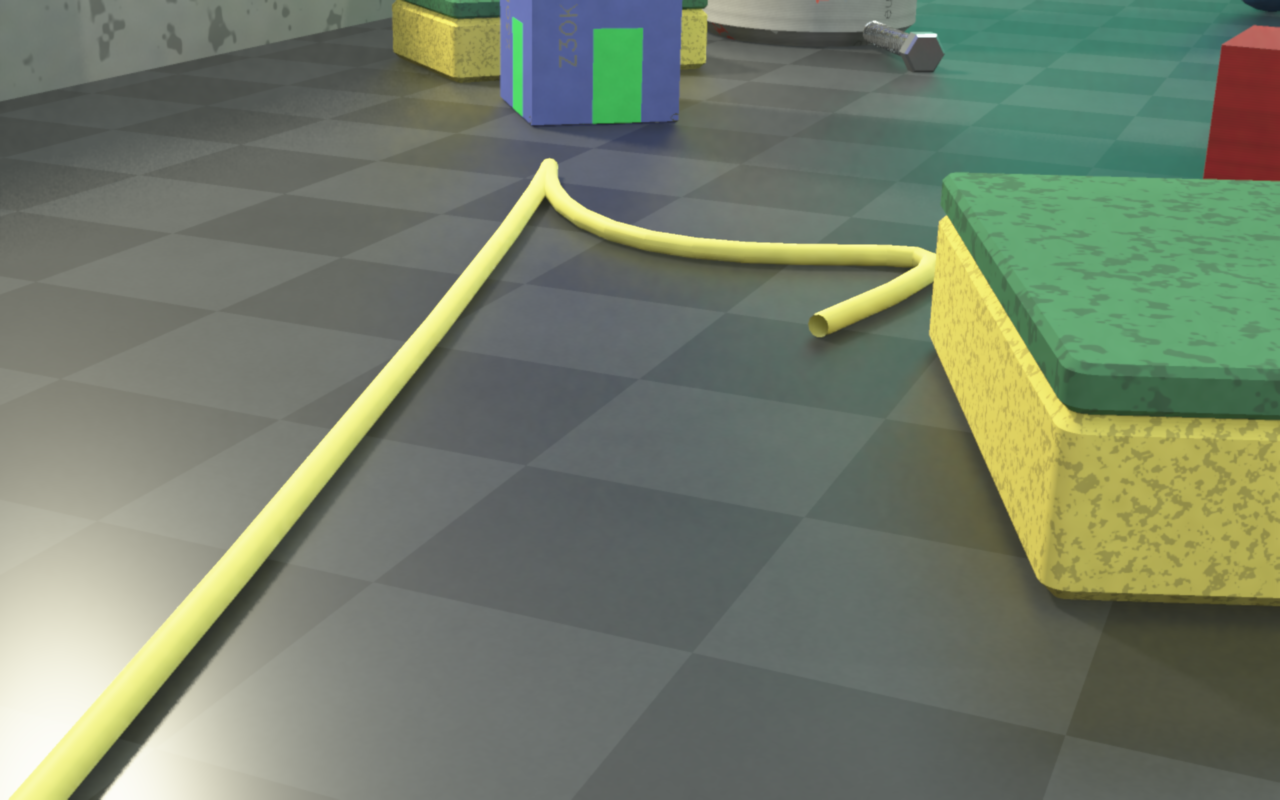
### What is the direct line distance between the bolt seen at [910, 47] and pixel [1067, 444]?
I'd say 38.8 centimetres.

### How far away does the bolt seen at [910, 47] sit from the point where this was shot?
It's about 55.4 centimetres away.

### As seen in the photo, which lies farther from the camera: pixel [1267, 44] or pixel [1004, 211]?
Pixel [1267, 44] is the more distant one.

